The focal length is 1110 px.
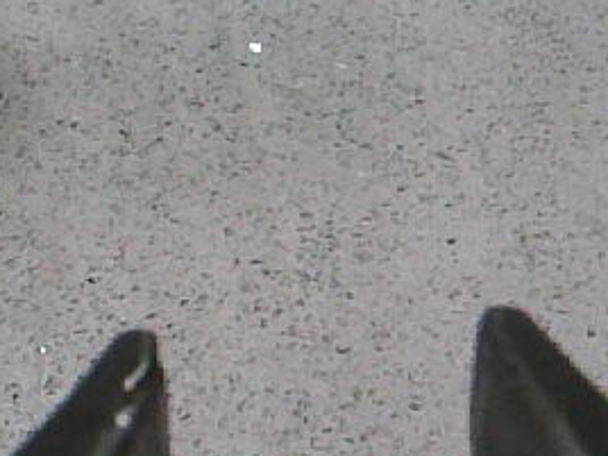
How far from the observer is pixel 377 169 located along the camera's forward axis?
1.168ft

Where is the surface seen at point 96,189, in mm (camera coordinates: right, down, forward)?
(-65, -12, 353)

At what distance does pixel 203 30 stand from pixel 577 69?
0.132 meters

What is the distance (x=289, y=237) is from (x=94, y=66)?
0.100 m

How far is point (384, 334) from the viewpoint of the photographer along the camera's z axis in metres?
0.321

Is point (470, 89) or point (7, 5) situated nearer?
point (470, 89)

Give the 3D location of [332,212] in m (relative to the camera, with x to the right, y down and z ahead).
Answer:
(0.009, -0.005, 0.347)

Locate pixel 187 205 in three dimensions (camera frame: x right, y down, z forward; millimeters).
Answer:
(-36, -7, 348)

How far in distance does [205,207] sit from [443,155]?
7.8 cm

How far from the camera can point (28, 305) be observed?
0.328 m

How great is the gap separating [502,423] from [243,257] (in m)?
0.237

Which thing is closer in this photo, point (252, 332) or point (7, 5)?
point (252, 332)

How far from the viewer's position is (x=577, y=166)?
35.5 centimetres

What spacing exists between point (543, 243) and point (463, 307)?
0.034 metres

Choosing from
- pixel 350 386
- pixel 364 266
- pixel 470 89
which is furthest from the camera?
pixel 470 89

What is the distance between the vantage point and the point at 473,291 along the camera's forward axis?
1.077 ft

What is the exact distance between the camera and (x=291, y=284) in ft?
1.086

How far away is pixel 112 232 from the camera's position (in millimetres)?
343

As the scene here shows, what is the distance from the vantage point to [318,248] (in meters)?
0.339

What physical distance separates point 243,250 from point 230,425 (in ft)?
0.184

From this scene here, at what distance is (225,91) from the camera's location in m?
0.377

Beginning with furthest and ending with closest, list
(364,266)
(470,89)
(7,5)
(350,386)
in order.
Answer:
(7,5)
(470,89)
(364,266)
(350,386)

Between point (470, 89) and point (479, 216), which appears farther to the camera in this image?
point (470, 89)
